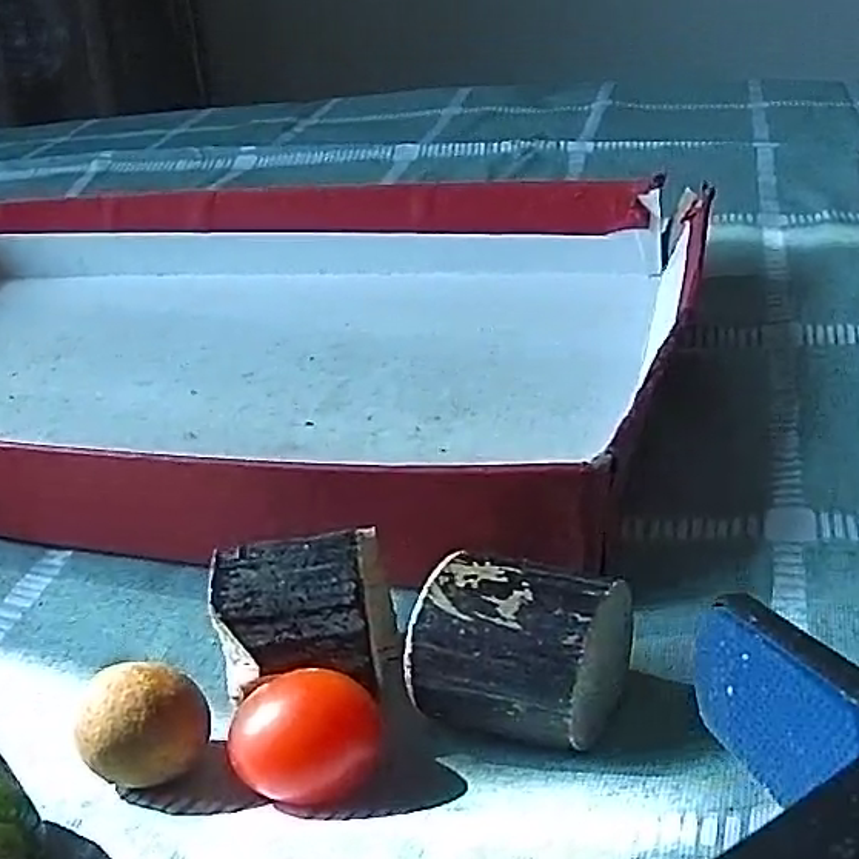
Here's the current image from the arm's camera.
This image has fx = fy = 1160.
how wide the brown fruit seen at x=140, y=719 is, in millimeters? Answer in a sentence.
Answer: To grasp the brown fruit seen at x=140, y=719, the gripper must open about 26 millimeters.
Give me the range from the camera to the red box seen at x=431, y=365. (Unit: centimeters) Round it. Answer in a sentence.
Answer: In camera coordinates, the red box seen at x=431, y=365 has a depth of 36 centimeters.
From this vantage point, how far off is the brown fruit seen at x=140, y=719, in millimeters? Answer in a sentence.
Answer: The brown fruit seen at x=140, y=719 sits 203 millimeters from the camera.
